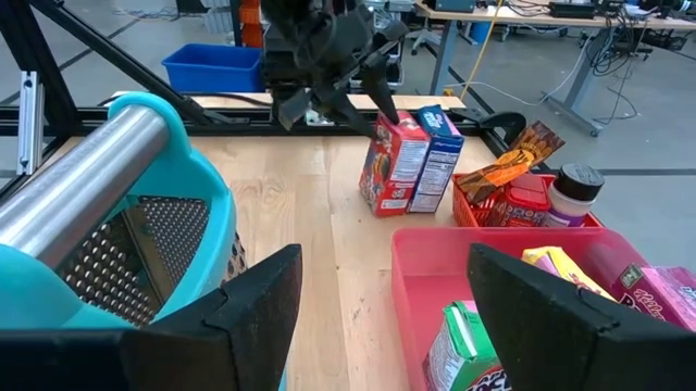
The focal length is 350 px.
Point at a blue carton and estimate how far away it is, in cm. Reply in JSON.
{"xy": [443, 152], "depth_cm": 41.8}
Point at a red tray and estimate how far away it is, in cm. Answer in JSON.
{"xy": [429, 249], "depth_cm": 37.7}
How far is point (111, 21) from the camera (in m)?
3.677
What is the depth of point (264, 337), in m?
0.074
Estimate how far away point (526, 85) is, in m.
3.300
